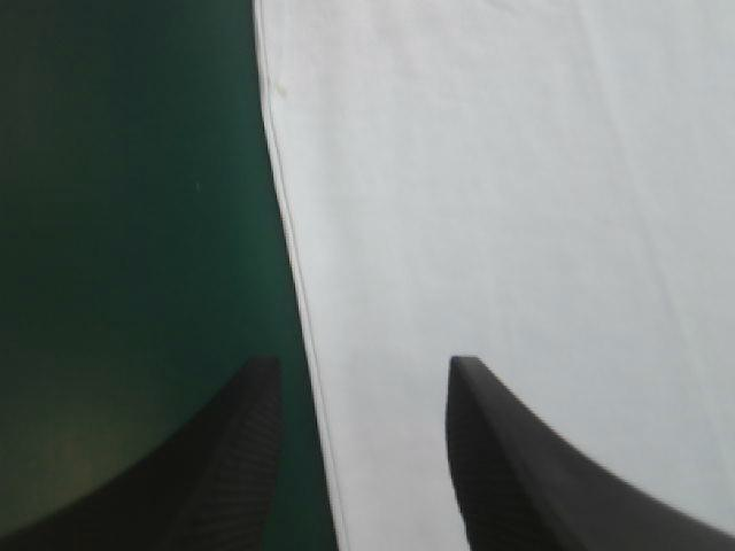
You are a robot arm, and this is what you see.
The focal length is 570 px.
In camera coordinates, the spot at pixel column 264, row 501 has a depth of 104 millimeters.
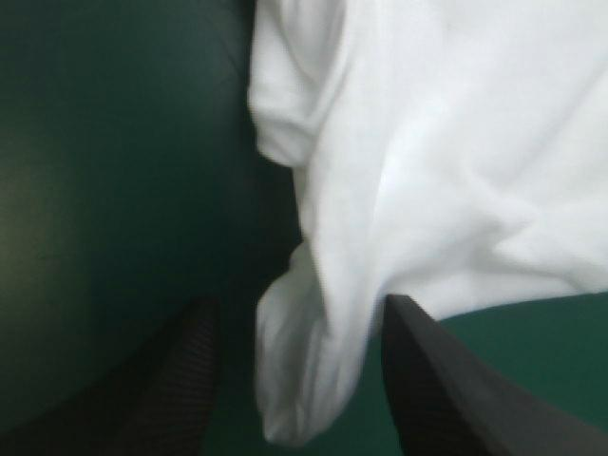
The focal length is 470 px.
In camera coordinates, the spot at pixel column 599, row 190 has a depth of 151 millimeters.
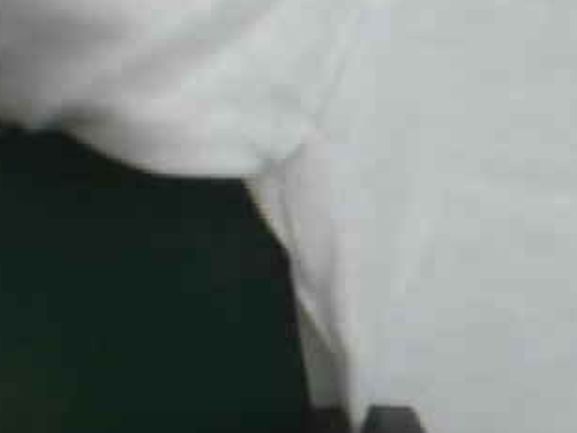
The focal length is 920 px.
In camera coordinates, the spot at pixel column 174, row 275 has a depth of 121 millimeters.
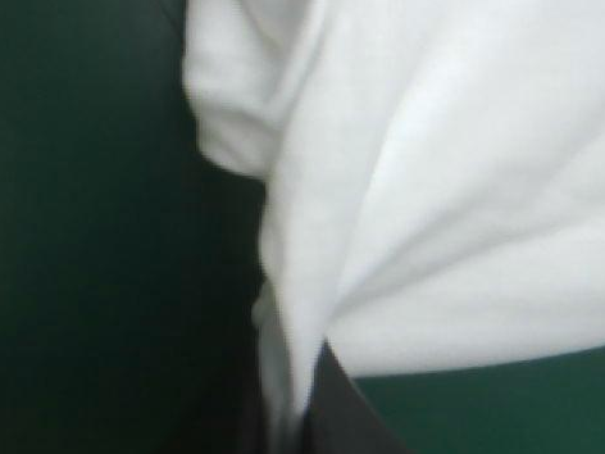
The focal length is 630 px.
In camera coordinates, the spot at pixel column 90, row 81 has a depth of 120 millimeters.
